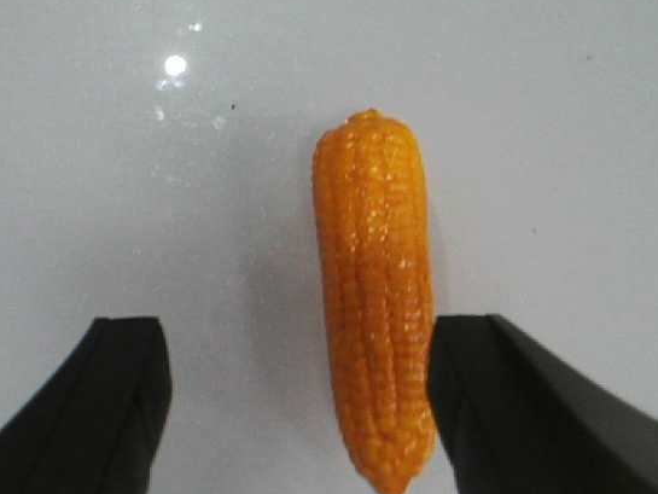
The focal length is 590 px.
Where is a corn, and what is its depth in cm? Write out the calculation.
Location: (368, 174)
Edges: (325, 308), (433, 301)
Apparent size = sqrt((433 - 325)**2 + (308 - 301)**2) = 108 px
Actual size ~ 3.8 cm
Distance = focal length * actual size / apparent size = 590 * 3.8 / 108 = 20.8 cm
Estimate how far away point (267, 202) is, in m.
0.263
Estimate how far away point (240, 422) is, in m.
0.240
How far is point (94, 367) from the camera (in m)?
0.095
